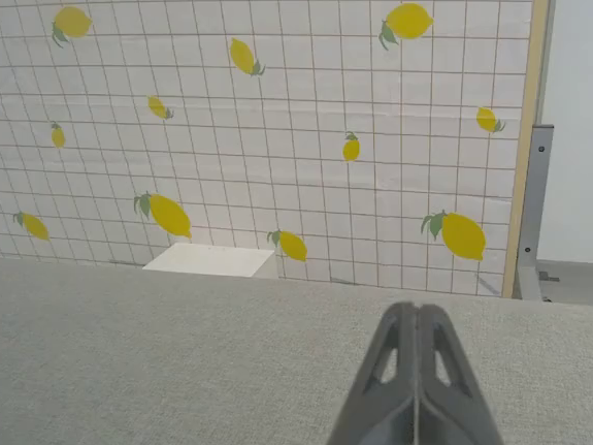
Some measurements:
Is the surface at (160,294) nearer the camera than the surface at (220,213), or is it the reverse? the surface at (160,294)
Of the surface at (104,335) and the surface at (503,96), which has the smaller depth? the surface at (104,335)
Taking 0.28 m as the threshold, is the surface at (65,360) beyond it from the camera? yes
From this vantage point, how far off is the surface at (188,423)? (Unit: m) 0.309 m
What distance separates the surface at (310,210) from the camera? (Unit: m) 0.991 m
